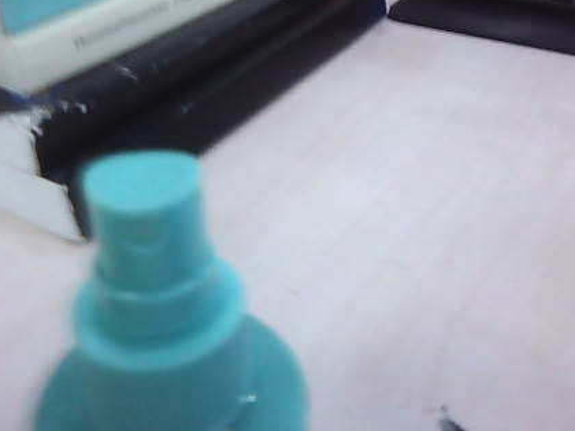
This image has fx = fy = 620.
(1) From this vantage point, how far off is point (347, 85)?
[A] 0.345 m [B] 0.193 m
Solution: [A] 0.345 m
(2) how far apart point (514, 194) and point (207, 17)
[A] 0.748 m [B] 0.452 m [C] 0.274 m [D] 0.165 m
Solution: [D] 0.165 m
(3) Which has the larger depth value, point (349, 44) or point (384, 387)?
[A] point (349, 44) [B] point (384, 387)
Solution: [A] point (349, 44)
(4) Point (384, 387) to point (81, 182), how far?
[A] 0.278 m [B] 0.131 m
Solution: [B] 0.131 m
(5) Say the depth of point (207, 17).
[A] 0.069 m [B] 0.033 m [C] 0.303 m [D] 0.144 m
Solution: [C] 0.303 m
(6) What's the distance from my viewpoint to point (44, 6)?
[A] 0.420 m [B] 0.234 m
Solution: [B] 0.234 m
